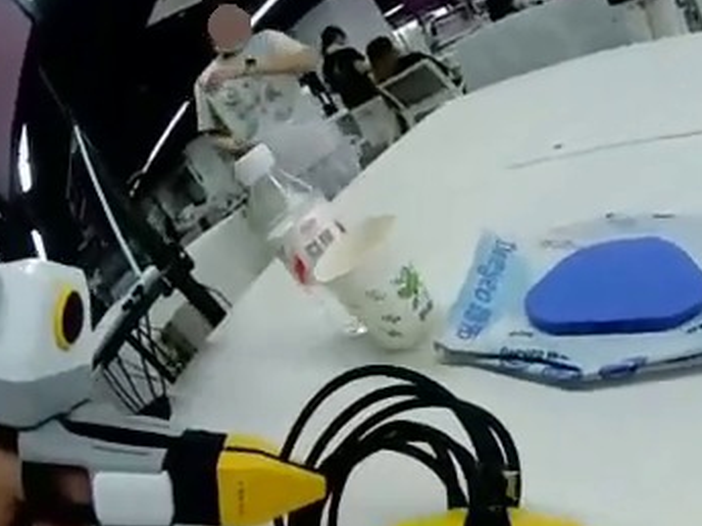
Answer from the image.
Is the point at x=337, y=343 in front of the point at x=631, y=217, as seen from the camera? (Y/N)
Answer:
N
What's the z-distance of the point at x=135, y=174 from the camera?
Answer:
It's 4.999 meters away.
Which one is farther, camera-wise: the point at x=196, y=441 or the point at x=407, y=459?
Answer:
The point at x=407, y=459 sits farther back.
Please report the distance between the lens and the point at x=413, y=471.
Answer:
Its depth is about 0.213 meters.
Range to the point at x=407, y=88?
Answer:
Maybe 2.824 meters.
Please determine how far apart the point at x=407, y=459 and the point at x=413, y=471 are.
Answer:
Somewhere around 0.010 meters.
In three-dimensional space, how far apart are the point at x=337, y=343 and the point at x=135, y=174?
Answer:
approx 5.562 meters
